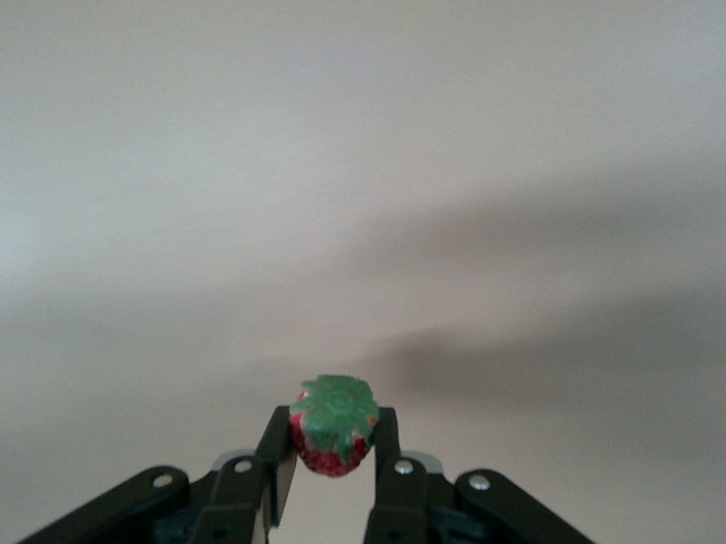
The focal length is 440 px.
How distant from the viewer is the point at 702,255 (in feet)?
0.63

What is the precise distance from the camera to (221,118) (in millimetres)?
209

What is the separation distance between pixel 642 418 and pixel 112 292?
0.913ft

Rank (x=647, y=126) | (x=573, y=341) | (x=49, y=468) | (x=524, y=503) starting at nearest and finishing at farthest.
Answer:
(x=524, y=503) → (x=647, y=126) → (x=573, y=341) → (x=49, y=468)

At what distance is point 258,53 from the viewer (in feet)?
0.66

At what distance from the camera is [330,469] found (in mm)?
138

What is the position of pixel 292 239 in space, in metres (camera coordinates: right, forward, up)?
(-0.036, 0.216, 0.017)

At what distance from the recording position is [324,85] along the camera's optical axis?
0.654ft

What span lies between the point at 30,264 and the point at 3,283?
2.2cm

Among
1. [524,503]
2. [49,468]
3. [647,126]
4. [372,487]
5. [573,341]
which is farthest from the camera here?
[49,468]

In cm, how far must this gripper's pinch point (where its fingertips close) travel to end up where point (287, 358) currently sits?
7.4

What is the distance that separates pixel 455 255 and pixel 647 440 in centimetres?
13.1

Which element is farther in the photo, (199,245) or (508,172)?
(199,245)

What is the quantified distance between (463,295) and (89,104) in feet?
0.68

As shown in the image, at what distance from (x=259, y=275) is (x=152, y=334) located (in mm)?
72

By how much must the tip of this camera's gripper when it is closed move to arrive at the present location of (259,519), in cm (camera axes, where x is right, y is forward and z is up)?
(-1.3, -6.6, 0.4)

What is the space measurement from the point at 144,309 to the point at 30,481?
0.474 feet

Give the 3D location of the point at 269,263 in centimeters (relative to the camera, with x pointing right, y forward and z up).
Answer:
(-4.8, 22.1, 0.5)

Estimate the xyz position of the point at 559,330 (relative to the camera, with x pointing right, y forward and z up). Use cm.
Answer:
(9.2, 20.7, -2.7)

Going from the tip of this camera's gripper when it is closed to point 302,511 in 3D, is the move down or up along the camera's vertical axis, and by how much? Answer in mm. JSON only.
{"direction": "down", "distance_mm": 76}

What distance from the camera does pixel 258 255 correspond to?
0.22 metres

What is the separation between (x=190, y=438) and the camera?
0.815 ft

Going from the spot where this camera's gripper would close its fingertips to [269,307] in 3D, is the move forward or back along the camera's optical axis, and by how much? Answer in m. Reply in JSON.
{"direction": "forward", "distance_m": 0.062}

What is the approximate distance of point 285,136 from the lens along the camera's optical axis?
20.7 centimetres

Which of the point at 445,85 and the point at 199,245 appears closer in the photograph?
the point at 445,85

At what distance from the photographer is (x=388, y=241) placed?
0.21 m

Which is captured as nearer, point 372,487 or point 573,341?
point 573,341
